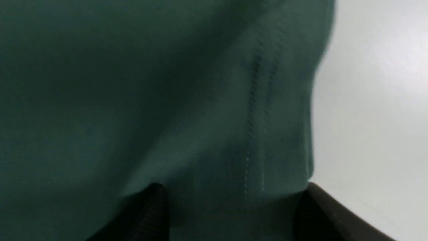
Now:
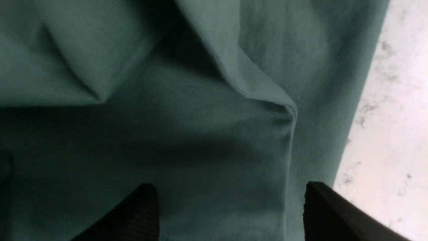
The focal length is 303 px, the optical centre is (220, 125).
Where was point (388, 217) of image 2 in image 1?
out of view
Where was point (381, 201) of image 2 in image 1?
out of view
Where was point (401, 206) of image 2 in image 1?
out of view
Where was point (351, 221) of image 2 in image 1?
on the gripper
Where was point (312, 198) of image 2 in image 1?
on the gripper
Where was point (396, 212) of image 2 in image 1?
out of view
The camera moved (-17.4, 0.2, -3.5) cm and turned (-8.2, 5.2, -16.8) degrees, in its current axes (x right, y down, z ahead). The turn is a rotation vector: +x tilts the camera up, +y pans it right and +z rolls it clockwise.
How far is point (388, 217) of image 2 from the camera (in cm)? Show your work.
Match in image 1: out of view, so can't triangulate
Depth by eye: about 18.8 cm
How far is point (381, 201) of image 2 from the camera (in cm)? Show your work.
Match in image 1: out of view, so can't triangulate
Depth by eye: about 18.4 cm
